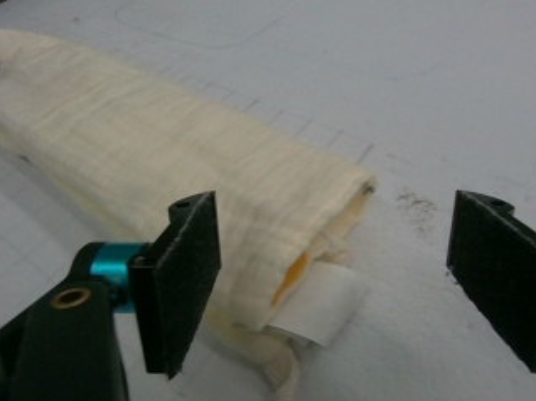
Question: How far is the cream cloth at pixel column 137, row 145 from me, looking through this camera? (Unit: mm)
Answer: Close to 180 millimetres.

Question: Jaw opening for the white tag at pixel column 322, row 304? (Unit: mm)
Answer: 21 millimetres

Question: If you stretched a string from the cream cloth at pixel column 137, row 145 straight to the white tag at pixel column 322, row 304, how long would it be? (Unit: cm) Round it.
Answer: Somewhere around 12 centimetres.

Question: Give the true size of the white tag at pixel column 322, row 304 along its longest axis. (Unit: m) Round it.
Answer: It's about 0.03 metres long.

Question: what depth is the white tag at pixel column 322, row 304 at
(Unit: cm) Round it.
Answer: Looks like 14 centimetres.

